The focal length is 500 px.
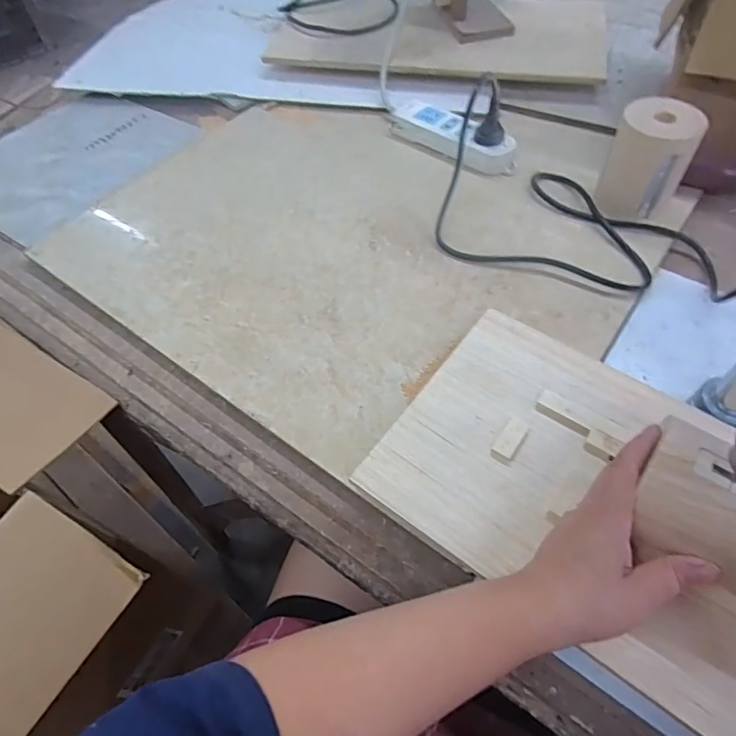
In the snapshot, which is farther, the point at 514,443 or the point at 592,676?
the point at 514,443

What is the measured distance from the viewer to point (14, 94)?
2111mm

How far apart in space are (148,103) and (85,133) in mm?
110

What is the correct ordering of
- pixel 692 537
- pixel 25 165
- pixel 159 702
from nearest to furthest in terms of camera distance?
pixel 159 702, pixel 692 537, pixel 25 165

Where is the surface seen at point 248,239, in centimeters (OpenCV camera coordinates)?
(-13.7, -14.6, 57.6)

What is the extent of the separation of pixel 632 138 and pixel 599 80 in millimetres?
244

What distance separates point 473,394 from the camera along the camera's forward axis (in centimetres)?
42.0

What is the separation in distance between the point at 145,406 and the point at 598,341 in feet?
1.460

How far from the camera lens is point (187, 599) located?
80.4 centimetres

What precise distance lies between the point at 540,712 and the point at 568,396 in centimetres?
23.1

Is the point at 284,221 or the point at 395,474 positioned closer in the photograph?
the point at 395,474

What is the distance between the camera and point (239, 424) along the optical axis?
459mm

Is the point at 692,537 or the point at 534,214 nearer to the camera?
the point at 692,537

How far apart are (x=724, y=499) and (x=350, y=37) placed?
0.749m

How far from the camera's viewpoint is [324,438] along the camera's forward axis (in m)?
0.432

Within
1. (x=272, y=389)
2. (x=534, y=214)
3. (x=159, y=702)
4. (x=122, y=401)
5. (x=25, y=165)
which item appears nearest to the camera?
(x=159, y=702)

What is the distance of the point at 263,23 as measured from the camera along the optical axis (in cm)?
86.8

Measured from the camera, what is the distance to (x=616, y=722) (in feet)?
1.079

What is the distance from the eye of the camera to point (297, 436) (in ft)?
1.422

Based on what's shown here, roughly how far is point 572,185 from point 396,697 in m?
0.564

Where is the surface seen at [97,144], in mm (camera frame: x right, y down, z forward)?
(-389, -321, 725)

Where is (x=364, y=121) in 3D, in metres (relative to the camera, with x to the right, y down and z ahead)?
(-0.006, -0.346, 0.708)

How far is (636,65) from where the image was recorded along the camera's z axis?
731 mm
